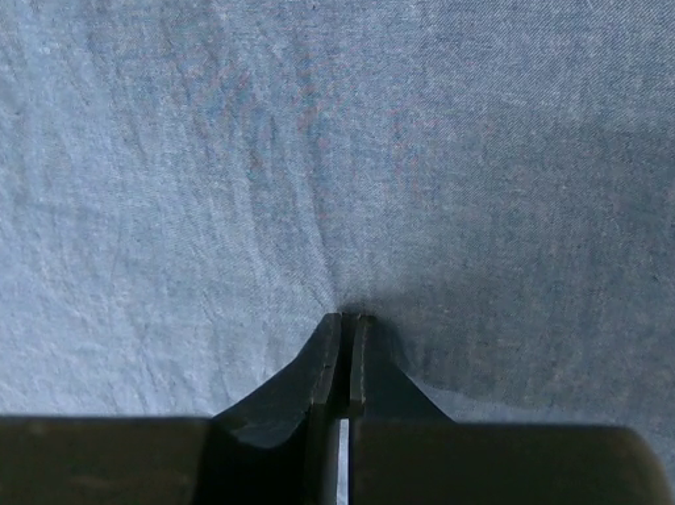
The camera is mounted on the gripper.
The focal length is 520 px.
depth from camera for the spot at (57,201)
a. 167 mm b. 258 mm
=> a
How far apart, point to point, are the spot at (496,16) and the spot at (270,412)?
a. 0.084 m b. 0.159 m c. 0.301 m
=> a
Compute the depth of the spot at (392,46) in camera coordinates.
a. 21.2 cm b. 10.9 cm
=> b
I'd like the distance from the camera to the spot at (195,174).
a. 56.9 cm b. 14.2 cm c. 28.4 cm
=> b
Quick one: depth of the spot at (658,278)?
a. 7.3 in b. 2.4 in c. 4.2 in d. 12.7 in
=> c
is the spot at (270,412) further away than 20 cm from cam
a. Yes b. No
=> b
